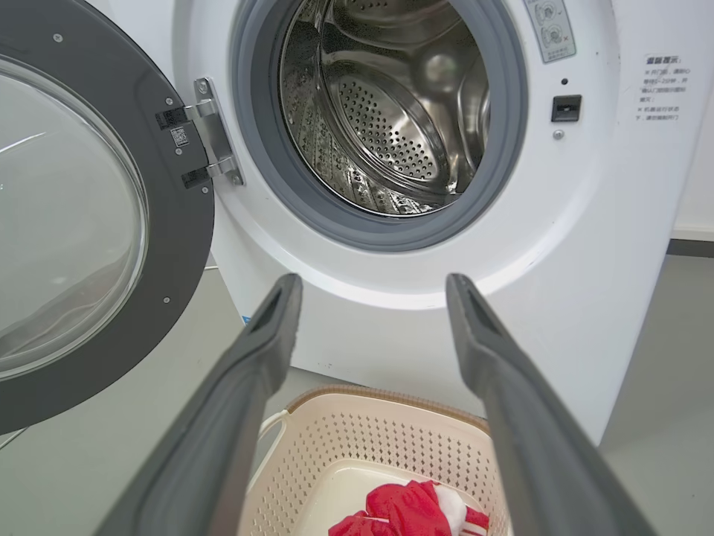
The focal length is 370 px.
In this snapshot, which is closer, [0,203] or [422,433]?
[0,203]

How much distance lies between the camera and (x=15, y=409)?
0.39 meters

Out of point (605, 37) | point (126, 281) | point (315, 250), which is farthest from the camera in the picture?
point (315, 250)

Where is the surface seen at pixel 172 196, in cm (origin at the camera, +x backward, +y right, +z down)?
(-44.9, -22.4, -8.7)

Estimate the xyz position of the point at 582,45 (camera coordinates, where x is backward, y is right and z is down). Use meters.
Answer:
(-0.282, 0.181, -0.178)

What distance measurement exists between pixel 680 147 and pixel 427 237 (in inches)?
9.79

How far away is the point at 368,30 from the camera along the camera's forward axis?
2.284 feet

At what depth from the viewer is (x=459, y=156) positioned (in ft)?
2.42

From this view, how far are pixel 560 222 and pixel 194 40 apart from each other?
46.3 cm

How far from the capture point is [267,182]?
1.669 feet

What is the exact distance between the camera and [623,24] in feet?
0.83

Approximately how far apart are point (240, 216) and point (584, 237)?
1.465 ft

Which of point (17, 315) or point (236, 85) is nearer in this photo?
point (17, 315)

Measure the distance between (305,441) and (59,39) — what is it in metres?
0.54

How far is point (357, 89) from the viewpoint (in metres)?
0.77

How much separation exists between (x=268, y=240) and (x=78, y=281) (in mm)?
240

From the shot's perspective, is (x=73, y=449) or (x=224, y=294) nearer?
(x=73, y=449)

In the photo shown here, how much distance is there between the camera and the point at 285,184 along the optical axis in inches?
19.66

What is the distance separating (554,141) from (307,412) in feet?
1.47

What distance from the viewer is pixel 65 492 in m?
0.62

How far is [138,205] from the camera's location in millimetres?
418

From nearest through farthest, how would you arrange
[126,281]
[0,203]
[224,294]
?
[0,203], [126,281], [224,294]

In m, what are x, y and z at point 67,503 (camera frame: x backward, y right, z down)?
(-0.605, -0.488, 0.397)
